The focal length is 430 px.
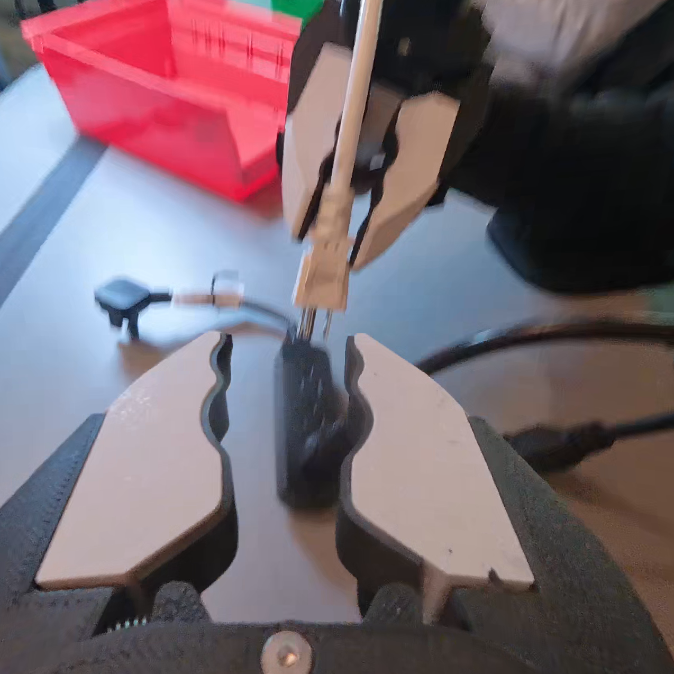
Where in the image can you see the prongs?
[310,318]

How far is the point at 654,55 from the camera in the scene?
90.3 centimetres

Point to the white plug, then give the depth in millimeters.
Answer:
[322,272], 197 millimeters

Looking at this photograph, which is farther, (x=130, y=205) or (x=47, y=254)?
(x=130, y=205)

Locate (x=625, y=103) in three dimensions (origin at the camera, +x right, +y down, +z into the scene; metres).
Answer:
(0.212, -0.172, 0.364)

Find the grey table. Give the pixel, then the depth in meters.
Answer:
(12,410), 0.275 meters

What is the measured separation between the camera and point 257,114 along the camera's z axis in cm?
58.8

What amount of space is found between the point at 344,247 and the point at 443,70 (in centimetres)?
9.8

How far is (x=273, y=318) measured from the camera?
0.362m

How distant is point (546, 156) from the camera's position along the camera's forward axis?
356mm

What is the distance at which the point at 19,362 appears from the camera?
301mm

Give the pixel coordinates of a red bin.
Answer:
[166, 80]

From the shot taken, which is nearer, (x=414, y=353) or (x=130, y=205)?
(x=414, y=353)

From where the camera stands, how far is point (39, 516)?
6.3 centimetres

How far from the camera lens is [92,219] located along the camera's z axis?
417 millimetres

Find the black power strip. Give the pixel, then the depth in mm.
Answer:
[306, 421], 273 mm

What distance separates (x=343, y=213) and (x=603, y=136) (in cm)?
27.0

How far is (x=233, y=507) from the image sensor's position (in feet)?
0.238

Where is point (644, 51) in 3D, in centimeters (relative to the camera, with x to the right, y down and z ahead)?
(55.4, -52.0, 90.7)

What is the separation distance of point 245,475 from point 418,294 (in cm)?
22.5

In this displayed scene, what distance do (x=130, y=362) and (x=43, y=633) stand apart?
29.5cm

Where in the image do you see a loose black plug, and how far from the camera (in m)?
(122,297), 0.300 m
